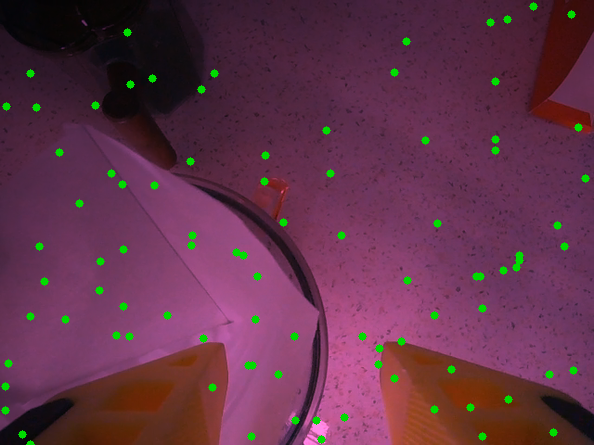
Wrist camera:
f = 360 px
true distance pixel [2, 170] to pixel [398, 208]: 12 inches
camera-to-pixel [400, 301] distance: 11 inches
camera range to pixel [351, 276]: 11 inches
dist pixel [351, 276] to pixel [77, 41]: 9 inches
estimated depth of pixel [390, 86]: 11 inches
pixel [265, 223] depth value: 4 inches
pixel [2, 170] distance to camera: 11 inches
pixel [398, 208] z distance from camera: 11 inches
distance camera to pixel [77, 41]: 7 inches
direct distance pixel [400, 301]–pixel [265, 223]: 8 inches
